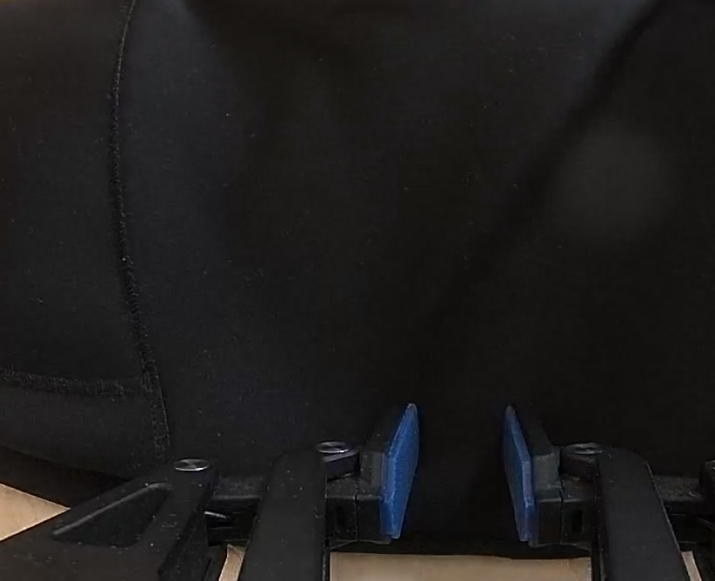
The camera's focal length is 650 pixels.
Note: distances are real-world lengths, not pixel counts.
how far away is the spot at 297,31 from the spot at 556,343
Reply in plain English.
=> Roughly 10.8 centimeters.
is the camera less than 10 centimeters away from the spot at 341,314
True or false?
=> False
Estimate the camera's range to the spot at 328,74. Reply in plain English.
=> Approximately 16.7 centimeters.
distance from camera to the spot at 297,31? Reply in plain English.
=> Approximately 16.9 centimeters.
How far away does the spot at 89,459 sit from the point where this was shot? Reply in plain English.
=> 14.8 centimeters or so.
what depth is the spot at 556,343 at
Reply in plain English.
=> Approximately 14.5 centimeters.
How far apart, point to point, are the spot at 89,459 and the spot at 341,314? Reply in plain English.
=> It comes to 7.4 centimeters.
